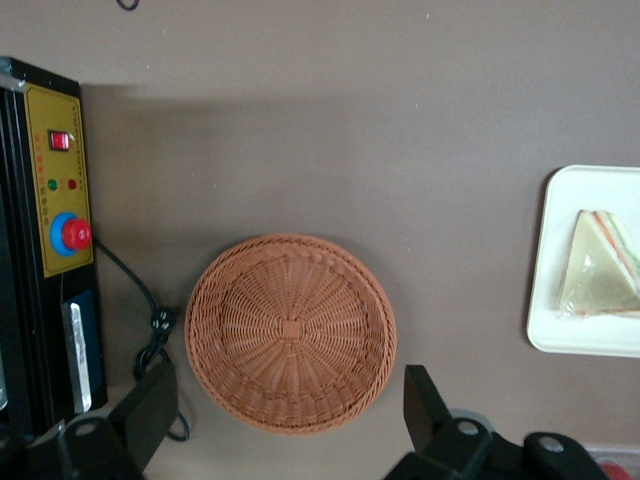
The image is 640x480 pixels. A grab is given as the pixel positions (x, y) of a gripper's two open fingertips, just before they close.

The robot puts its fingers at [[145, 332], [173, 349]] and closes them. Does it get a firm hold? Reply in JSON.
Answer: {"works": false, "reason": "blocked"}

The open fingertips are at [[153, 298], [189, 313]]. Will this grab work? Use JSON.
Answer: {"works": false, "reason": "slips"}

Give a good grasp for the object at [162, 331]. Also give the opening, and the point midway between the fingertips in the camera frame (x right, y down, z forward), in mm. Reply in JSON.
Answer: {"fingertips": [[148, 328], [178, 338]], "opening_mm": 48, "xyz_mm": [-244, 135, 591]}

